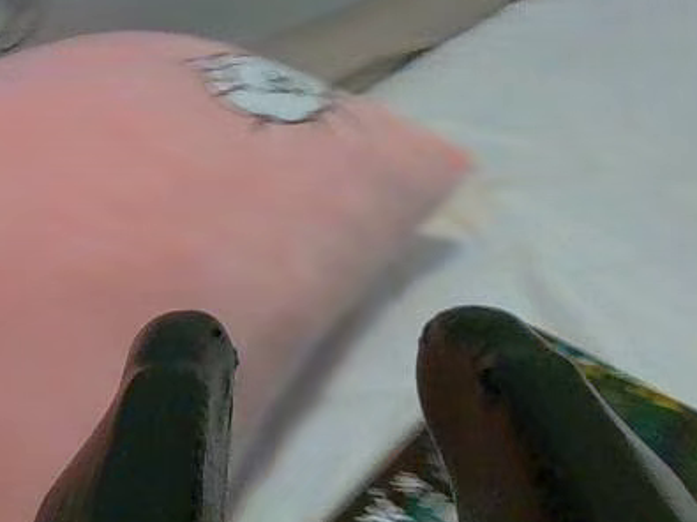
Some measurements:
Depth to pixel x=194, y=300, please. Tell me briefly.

Looks like 0.258 meters.

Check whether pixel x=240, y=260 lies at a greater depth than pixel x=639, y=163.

No

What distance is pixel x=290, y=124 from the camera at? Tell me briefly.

0.332 meters from the camera.

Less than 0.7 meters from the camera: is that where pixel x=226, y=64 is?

Yes

